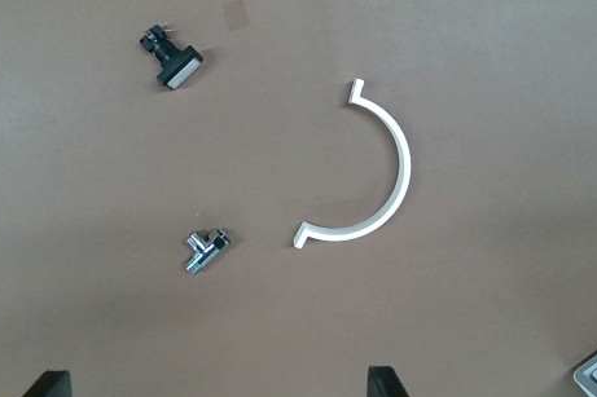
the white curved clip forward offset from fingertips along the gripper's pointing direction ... 15.4 inches
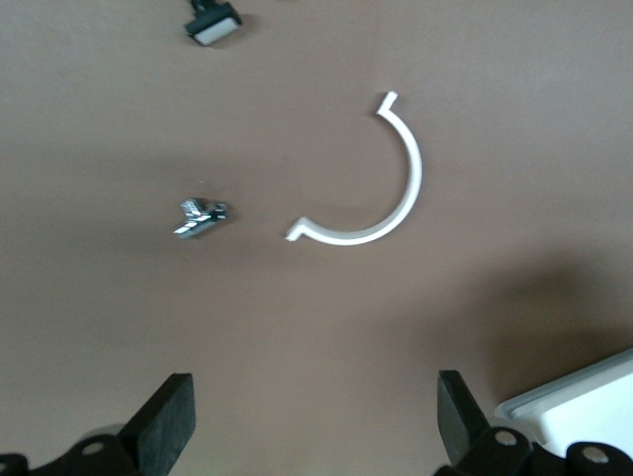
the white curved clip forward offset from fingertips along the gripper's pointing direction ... 11.8 inches
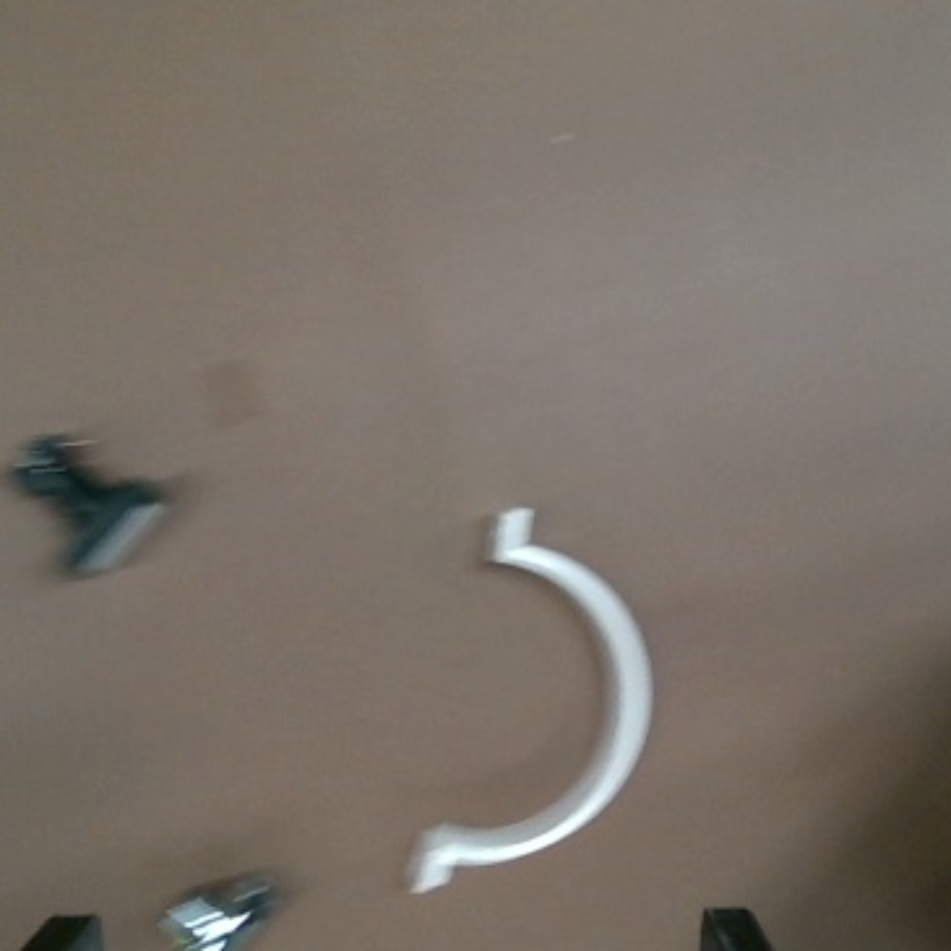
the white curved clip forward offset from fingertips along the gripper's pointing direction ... 13.1 inches
